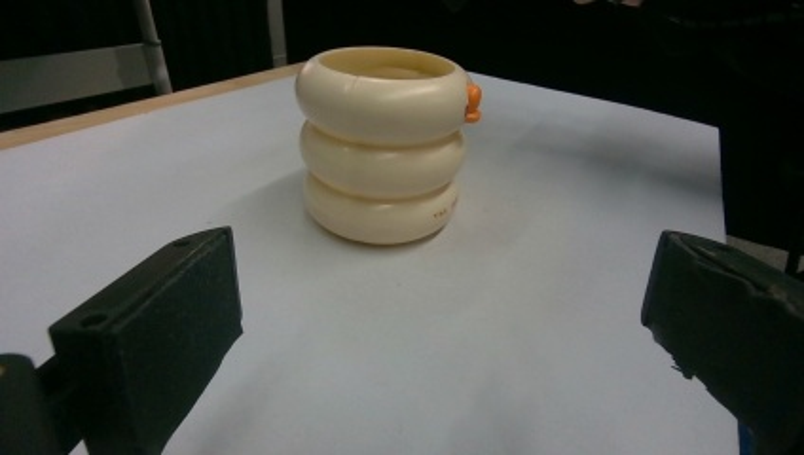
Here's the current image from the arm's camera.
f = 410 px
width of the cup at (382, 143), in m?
I'd estimate 0.095 meters.

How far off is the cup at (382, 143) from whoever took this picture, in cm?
About 21.4 centimeters from the camera.

